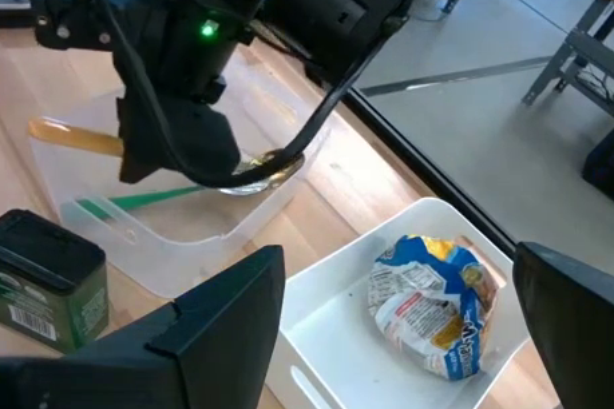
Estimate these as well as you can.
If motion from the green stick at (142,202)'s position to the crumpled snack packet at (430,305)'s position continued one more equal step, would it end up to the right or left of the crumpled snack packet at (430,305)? right
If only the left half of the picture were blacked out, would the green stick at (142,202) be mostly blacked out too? yes
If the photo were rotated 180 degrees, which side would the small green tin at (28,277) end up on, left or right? right
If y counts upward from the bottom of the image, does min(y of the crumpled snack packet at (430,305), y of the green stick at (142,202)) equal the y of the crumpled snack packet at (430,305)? yes
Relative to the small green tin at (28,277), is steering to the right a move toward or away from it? away from
